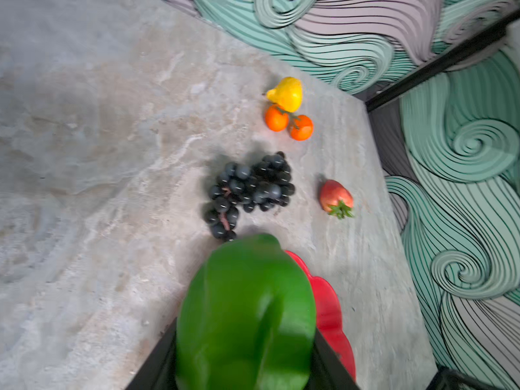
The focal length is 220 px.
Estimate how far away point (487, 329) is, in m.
0.530
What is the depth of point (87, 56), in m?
0.249
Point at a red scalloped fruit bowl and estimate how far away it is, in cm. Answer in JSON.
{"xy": [326, 298], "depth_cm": 31.0}
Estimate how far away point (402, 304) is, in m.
0.520
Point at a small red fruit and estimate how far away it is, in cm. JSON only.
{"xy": [337, 199], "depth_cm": 39.4}
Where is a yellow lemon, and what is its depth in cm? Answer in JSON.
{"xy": [285, 95], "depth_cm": 38.5}
